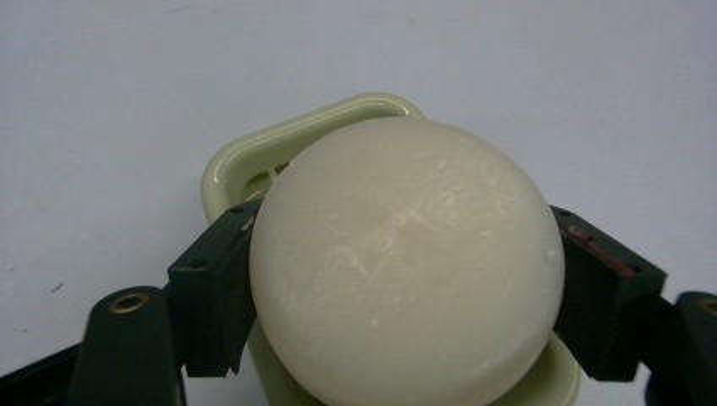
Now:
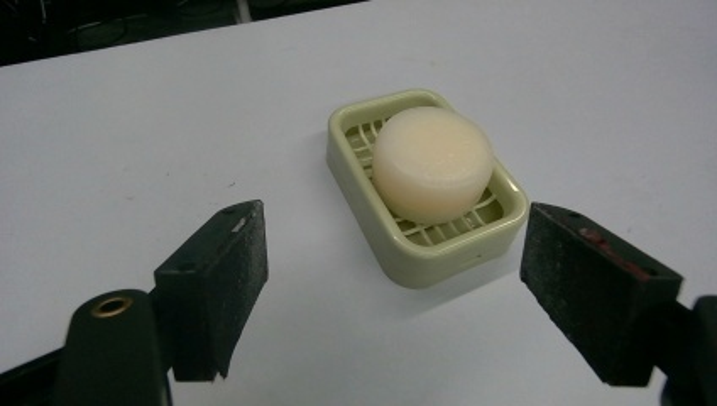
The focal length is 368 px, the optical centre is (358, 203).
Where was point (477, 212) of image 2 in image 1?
hidden
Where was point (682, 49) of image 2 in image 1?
out of view
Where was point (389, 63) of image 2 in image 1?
[342, 25]
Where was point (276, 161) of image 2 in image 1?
[139, 233]
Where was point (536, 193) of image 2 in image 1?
hidden
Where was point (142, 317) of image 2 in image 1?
on the gripper
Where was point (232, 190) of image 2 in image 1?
[57, 299]
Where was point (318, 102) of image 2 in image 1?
[220, 108]
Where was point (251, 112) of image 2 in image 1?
[106, 136]
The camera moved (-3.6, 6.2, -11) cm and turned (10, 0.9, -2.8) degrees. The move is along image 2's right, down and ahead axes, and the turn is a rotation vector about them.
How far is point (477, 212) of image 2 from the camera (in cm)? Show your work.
In image 1: hidden, so can't triangulate
Depth ≈ 21.8 cm
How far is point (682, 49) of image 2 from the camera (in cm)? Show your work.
In image 1: out of view, so can't triangulate
Depth ≈ 37.0 cm
